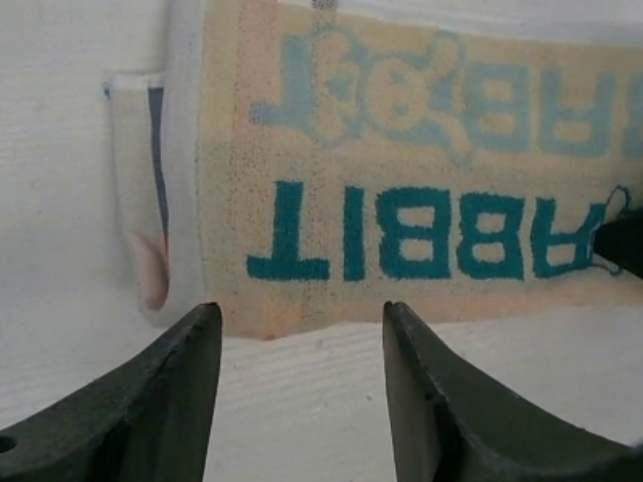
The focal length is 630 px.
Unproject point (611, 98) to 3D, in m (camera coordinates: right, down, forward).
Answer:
(0.148, -0.072, 0.311)

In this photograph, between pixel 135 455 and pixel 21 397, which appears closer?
pixel 135 455

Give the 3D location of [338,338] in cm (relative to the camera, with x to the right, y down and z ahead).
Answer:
(0.8, 4.3, 28.5)

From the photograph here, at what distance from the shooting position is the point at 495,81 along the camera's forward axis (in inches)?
11.52

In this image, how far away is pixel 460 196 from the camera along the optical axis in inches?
11.16

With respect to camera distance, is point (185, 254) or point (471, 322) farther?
point (471, 322)

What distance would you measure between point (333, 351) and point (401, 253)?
0.177ft

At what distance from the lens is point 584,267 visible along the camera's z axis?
1.019ft

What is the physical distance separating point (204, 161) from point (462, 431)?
7.87 inches

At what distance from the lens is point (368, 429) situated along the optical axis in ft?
0.960

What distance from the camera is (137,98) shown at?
0.830 ft

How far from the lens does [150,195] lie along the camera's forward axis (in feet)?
0.844

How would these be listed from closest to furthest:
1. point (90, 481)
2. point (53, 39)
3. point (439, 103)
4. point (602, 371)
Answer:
1. point (90, 481)
2. point (53, 39)
3. point (439, 103)
4. point (602, 371)

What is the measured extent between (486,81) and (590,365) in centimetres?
15.6

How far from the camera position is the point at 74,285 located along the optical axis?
0.831ft

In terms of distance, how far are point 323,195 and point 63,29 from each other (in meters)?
0.123

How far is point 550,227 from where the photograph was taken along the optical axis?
29.9cm

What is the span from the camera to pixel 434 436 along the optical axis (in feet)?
0.259

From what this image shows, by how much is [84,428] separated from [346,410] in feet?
0.718

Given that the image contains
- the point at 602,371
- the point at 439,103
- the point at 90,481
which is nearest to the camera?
the point at 90,481

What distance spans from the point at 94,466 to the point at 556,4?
306 millimetres

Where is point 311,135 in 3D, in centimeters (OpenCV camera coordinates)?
(-0.4, -4.6, 27.0)

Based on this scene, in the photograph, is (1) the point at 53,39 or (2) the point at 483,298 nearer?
(1) the point at 53,39
